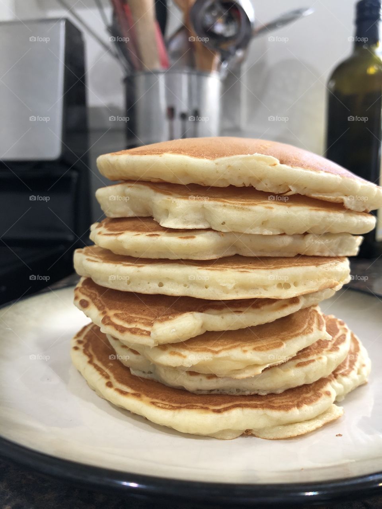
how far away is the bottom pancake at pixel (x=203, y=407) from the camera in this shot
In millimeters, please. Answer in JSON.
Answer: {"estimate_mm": 248}
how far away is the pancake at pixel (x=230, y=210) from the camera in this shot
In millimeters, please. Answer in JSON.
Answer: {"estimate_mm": 252}
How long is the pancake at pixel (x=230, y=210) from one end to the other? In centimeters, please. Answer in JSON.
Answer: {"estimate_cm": 11.8}
